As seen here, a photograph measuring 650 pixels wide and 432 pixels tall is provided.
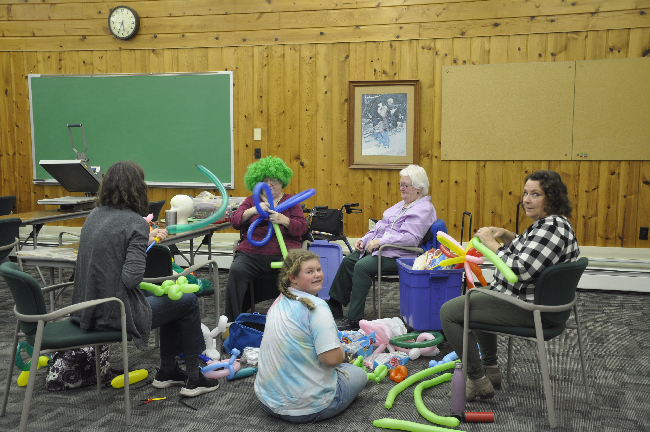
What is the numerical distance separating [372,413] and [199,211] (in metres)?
2.35

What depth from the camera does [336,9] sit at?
518cm

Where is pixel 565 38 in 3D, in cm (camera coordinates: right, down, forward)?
(221, -164, 479)

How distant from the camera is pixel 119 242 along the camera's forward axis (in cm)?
225

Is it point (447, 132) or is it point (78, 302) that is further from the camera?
point (447, 132)

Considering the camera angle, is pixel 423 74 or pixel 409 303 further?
pixel 423 74

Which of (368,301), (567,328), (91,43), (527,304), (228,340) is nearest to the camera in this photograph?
(527,304)

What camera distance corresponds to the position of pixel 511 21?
4.86 m

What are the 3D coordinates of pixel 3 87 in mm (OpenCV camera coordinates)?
(-3649, -1453, 5910)

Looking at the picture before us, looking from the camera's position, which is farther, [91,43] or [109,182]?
[91,43]

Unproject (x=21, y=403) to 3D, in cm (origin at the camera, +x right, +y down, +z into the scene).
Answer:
(-146, 90, 251)

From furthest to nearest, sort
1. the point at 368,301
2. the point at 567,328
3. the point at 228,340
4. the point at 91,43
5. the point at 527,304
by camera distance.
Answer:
the point at 91,43, the point at 368,301, the point at 228,340, the point at 567,328, the point at 527,304

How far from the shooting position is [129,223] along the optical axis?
2277 millimetres

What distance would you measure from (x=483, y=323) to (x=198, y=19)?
4469 millimetres

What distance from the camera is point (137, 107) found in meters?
5.68

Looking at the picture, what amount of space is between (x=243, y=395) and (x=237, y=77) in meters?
3.71

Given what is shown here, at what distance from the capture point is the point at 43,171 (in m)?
5.93

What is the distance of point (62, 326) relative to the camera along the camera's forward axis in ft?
7.64

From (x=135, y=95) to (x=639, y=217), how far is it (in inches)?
206

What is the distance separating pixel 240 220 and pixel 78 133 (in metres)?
3.15

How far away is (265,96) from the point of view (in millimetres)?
5438

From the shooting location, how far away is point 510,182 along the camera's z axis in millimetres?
5035

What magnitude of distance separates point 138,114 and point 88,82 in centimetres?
67
